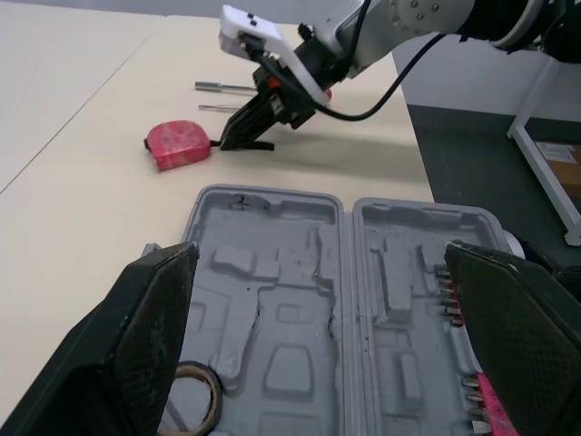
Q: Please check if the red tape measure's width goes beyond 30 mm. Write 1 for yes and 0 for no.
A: 1
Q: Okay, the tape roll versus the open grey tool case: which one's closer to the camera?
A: the tape roll
